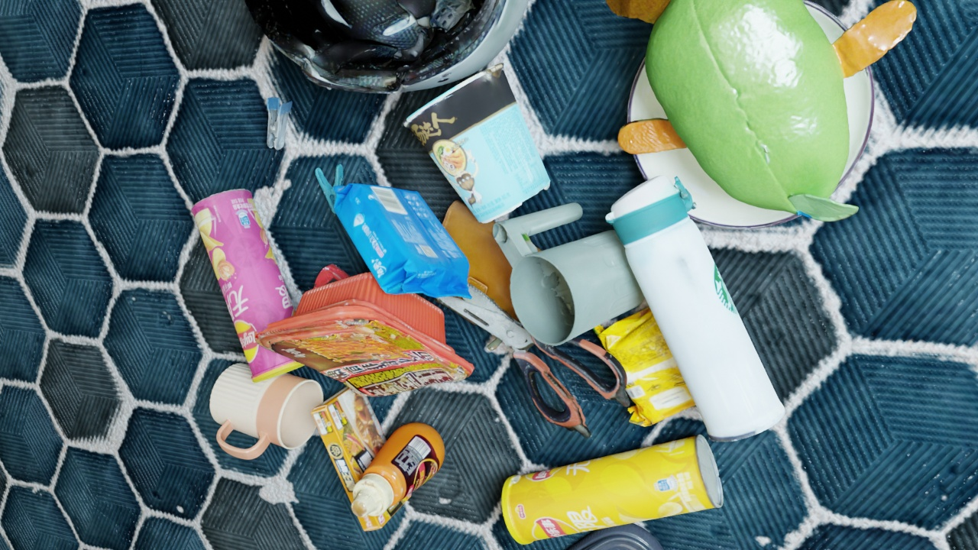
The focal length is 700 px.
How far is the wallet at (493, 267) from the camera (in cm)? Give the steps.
Edge pixels: (453, 201), (500, 353)
Actual span parallel to the image plane ≈ 16.5 cm
Span in the image = √((500 - 453)² + (353 - 201)²) = 159 px
Distance from the camera = focal length × actual span / span in the image = 700 × 16.5 / 159 = 72.6 cm
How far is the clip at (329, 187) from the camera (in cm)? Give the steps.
Edge pixels: (341, 164), (334, 213)
Actual span parallel to the image plane ≈ 5.5 cm
Span in the image = √((341 - 334)² + (213 - 164)²) = 49 px
Distance from the camera = focal length × actual span / span in the image = 700 × 5.5 / 49 = 78.6 cm
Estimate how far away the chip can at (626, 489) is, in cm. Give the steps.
Edge pixels: (502, 510), (718, 470)
Actual span parallel to the image plane ≈ 22.2 cm
Span in the image = √((718 - 502)² + (510 - 470)²) = 220 px
Distance from the camera = focal length × actual span / span in the image = 700 × 22.2 / 220 = 70.6 cm
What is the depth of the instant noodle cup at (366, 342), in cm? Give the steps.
Edge pixels: (301, 296), (467, 377)
Actual span parallel to the image plane ≈ 19.1 cm
Span in the image = √((467 - 301)² + (377 - 296)²) = 185 px
Distance from the camera = focal length × actual span / span in the image = 700 × 19.1 / 185 = 72.3 cm
